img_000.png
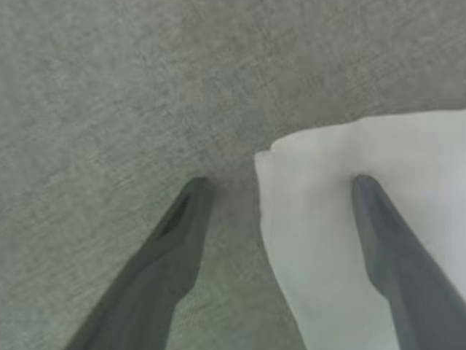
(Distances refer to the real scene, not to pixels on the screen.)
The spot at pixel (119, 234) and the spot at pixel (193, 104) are 4.5 centimeters apart.
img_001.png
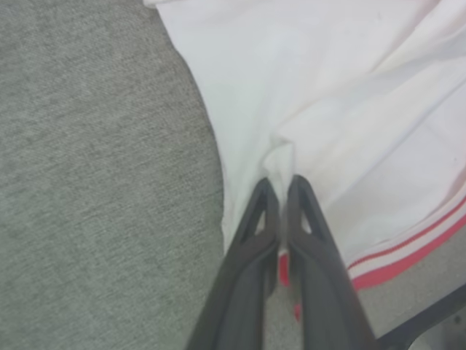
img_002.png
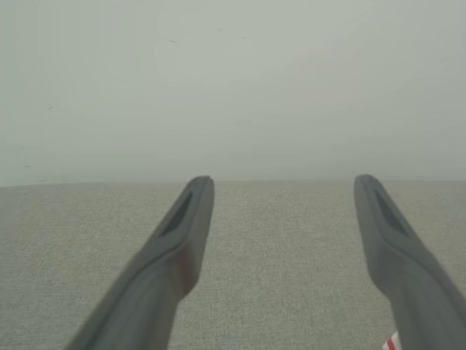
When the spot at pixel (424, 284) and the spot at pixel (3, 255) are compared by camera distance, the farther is the spot at pixel (3, 255).
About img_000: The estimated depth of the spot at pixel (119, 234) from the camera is 11.5 centimeters.
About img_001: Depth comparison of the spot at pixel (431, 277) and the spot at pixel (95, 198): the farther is the spot at pixel (431, 277).
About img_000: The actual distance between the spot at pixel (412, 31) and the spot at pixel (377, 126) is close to 2.7 centimeters.
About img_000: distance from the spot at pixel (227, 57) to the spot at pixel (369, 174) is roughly 5.1 centimeters
